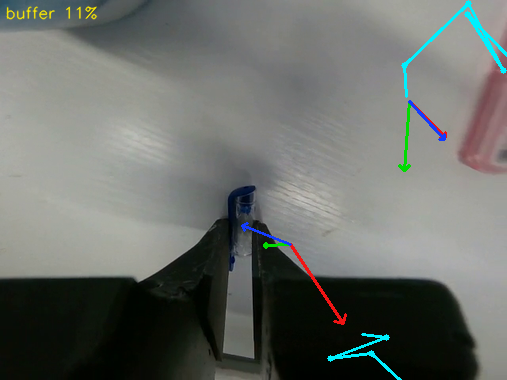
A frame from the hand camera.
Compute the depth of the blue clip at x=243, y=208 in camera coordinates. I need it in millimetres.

140

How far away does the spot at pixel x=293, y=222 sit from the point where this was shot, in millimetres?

153

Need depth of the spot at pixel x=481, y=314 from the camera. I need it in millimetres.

210

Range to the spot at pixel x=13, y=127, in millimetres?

117

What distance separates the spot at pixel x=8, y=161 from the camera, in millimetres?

123

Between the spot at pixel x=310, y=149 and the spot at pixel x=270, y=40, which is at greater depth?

spot at pixel x=310, y=149

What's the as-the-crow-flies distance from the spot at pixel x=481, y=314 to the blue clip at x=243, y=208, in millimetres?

191

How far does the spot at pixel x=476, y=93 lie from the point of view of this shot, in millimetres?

130

